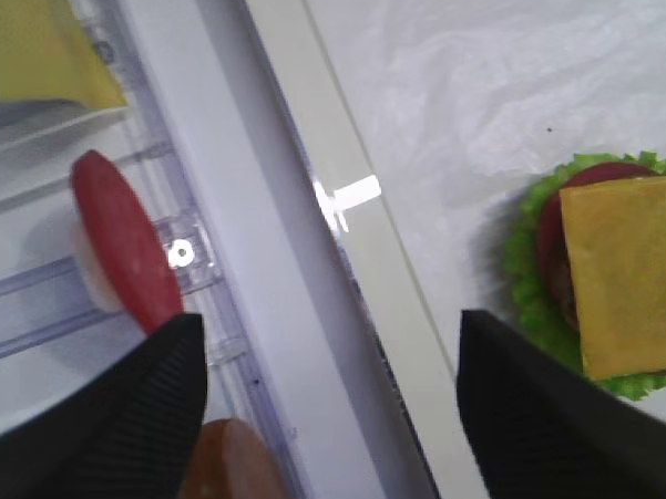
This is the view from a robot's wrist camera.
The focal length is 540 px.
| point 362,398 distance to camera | 27.3 centimetres |
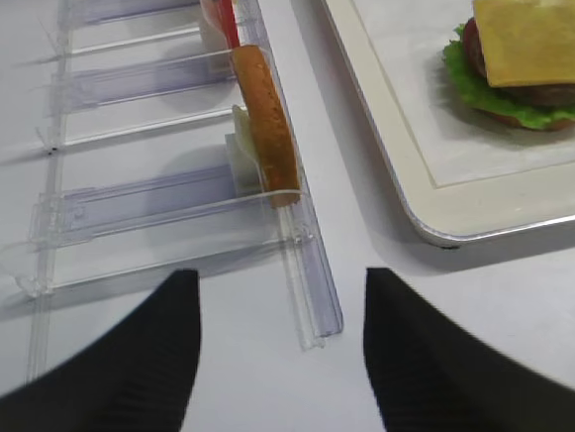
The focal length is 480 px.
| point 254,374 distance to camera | 27.6 centimetres |
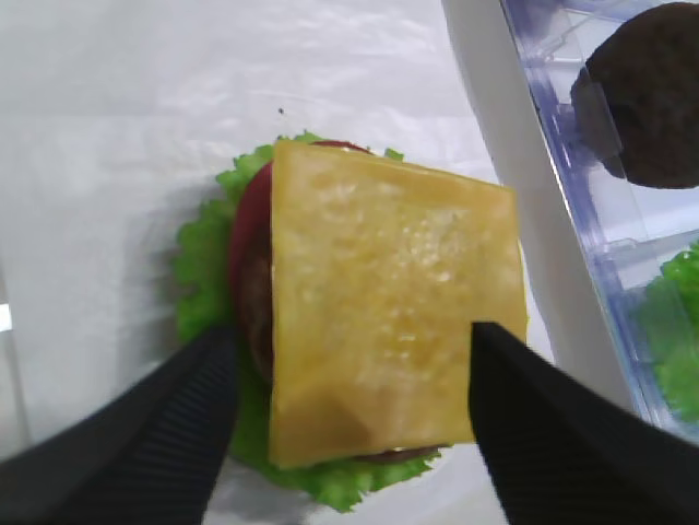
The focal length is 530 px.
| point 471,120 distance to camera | 25.9 centimetres |
